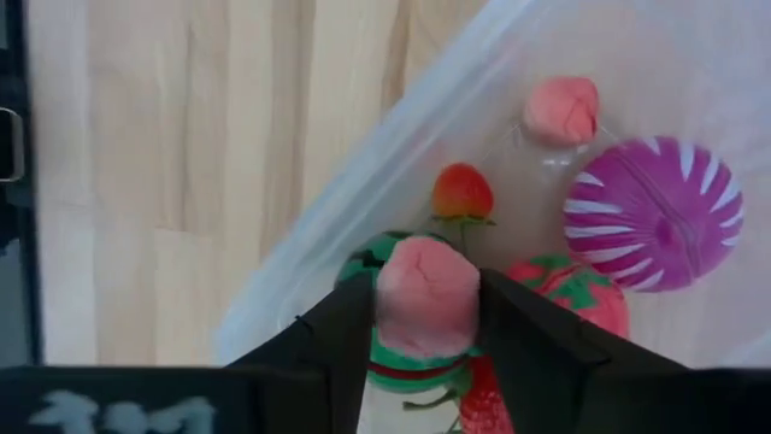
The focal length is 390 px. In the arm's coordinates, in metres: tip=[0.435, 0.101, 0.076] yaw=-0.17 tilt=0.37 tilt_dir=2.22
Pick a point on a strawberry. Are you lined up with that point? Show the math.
Strawberry: pixel (464, 194)
Going straight down, the gripper lands at: (424, 285)
Gap right in the picture ≈ 0.006 m
Gap up in the picture ≈ 0.024 m
Picture right, in the arm's axes = (cos(yaw), sin(yaw)) = (cos(-0.17), sin(-0.17)) = (0.986, -0.169)
Picture up, in the arm's axes = (-sin(yaw), cos(yaw)) = (0.169, 0.986)
Move = gap right × picture right + gap up × picture up = 0.006 × (0.986, -0.169) + 0.024 × (0.169, 0.986) = (0.010, 0.023) m
New position = tip + move = (0.435, 0.101) + (0.010, 0.023) = (0.445, 0.124) m
Distance to move = √(0.010² + 0.023²) = 0.025 m
Lined up (within 0.02 m)? 0.025 ≥ 0.02, so no
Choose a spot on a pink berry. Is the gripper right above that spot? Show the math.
Pink berry: pixel (563, 110)
Going straight down, the gripper lands at: (424, 285)
Gap right in the picture ≈ 0.040 m
Gap up in the picture ≈ 0.056 m
Picture right, in the arm's axes = (cos(yaw), sin(yaw)) = (cos(-0.17), sin(-0.17)) = (0.986, -0.169)
Picture up, in the arm's axes = (-sin(yaw), cos(yaw)) = (0.169, 0.986)
Move = gap right × picture right + gap up × picture up = 0.040 × (0.986, -0.169) + 0.056 × (0.169, 0.986) = (0.049, 0.048) m
New position = tip + move = (0.435, 0.101) + (0.049, 0.048) = (0.484, 0.149) m
Distance to move = √(0.049² + 0.048²) = 0.069 m
Lined up (within 0.02 m)? 0.069 ≥ 0.02, so no
